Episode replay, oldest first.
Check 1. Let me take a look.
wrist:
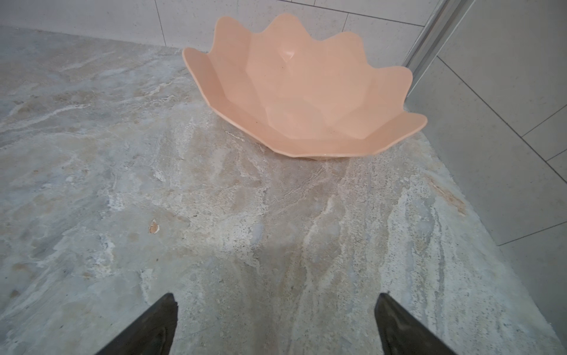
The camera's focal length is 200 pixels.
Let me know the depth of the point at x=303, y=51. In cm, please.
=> 29.0
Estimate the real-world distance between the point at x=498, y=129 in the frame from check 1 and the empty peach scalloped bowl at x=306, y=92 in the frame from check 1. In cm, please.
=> 25.8
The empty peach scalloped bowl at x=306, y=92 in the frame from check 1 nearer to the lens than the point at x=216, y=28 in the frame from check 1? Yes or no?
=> No.
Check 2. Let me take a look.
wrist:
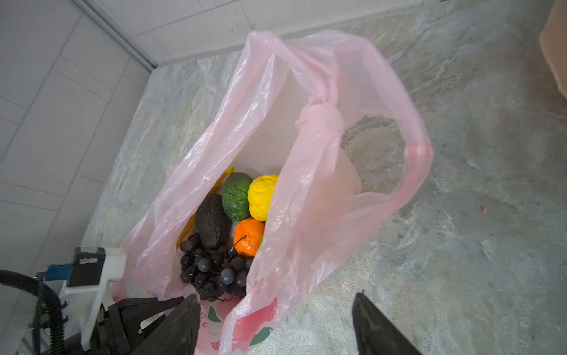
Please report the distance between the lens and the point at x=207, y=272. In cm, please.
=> 29.4
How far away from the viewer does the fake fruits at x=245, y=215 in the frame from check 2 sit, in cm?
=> 30.7
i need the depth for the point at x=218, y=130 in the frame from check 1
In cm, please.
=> 24.3
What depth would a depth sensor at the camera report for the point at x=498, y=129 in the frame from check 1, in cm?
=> 26.4
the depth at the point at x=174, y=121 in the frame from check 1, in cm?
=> 24.1
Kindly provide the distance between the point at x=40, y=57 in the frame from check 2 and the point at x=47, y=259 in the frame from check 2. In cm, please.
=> 47.4
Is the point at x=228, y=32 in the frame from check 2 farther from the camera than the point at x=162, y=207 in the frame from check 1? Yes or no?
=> Yes.
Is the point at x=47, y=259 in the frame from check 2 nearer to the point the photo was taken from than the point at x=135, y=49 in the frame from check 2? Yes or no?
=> Yes.
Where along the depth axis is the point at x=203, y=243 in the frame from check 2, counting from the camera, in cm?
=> 31.0
